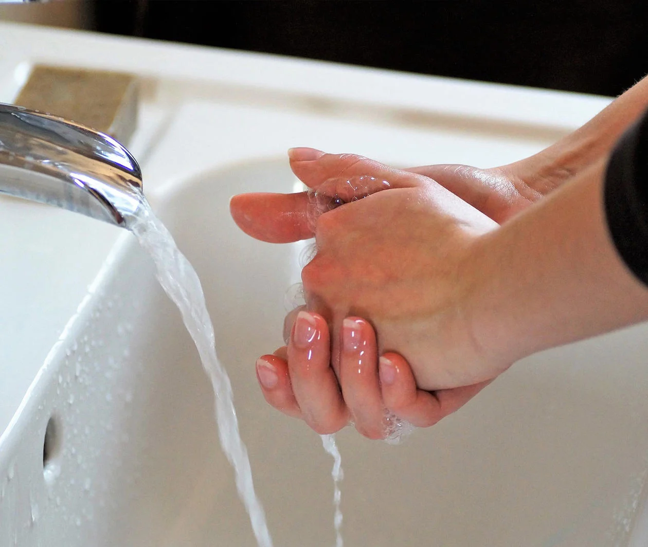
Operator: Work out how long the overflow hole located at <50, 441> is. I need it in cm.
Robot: Around 2.4 centimeters
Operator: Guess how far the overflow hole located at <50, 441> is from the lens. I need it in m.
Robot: Around 0.534 meters
